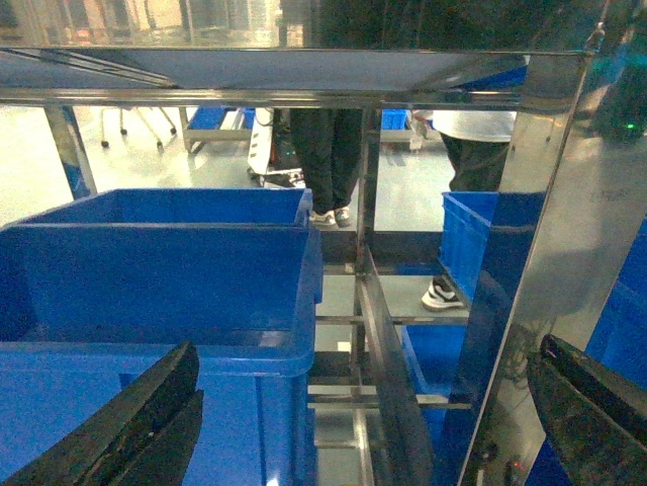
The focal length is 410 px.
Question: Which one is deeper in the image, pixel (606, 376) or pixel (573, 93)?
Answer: Pixel (573, 93).

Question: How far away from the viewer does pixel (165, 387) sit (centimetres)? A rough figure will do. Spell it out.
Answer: Eight centimetres.

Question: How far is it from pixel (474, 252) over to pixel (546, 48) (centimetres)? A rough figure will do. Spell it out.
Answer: Sixty-five centimetres.

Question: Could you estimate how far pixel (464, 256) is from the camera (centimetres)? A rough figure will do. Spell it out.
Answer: Eighty centimetres.

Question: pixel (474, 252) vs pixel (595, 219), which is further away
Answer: Pixel (474, 252).

